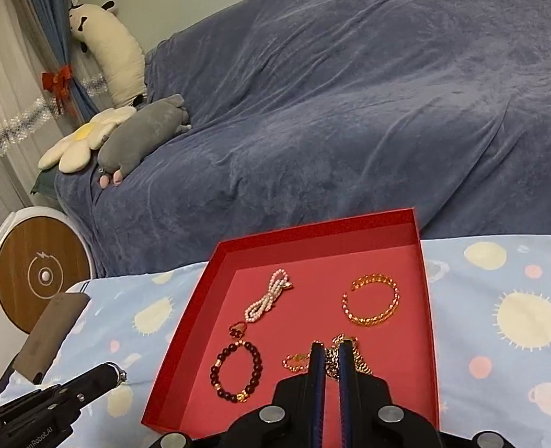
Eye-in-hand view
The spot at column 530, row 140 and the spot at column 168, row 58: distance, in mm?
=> 1553
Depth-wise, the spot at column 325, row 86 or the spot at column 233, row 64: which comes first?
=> spot at column 325, row 86
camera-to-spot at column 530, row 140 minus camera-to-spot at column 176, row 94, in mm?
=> -765
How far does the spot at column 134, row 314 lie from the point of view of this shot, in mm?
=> 436
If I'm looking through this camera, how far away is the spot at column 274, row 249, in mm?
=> 390
